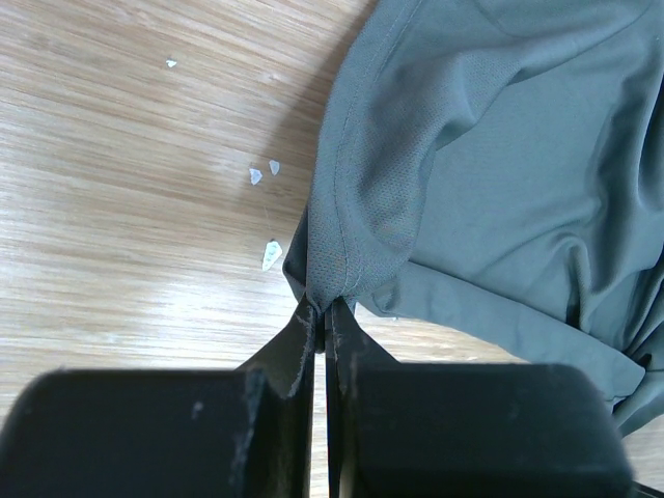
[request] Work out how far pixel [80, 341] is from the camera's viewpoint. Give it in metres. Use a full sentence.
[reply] Pixel [80, 341] appears at a camera distance of 0.188 metres.
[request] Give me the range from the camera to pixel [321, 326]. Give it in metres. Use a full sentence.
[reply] Looking through the camera, pixel [321, 326] is about 0.113 metres away.
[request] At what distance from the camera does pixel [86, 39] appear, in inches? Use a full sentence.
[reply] Looking through the camera, pixel [86, 39] is about 6.2 inches away.
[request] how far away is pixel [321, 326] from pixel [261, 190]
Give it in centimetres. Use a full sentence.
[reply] The real-world distance between pixel [261, 190] and pixel [321, 326] is approximately 10.6 centimetres.
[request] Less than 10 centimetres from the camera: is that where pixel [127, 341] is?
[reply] No
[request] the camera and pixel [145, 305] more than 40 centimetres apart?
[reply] No
